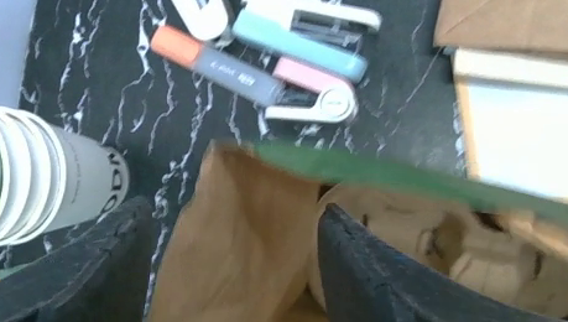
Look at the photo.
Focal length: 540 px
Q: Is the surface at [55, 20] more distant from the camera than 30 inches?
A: no
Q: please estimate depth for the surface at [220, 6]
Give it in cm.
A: about 40.4 centimetres
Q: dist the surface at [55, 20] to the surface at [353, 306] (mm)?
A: about 456 millimetres
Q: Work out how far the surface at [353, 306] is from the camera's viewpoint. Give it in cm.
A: about 10.0 centimetres
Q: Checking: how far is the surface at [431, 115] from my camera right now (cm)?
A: about 39.3 centimetres
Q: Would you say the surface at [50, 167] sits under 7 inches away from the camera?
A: no
